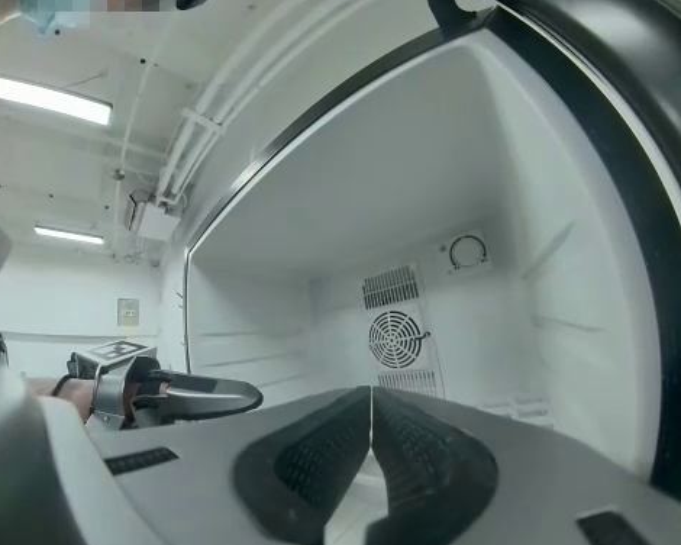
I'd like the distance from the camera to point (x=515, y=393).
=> 17.8 cm.
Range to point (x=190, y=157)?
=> 177.0 cm.
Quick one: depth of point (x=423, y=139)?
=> 12.8 cm.
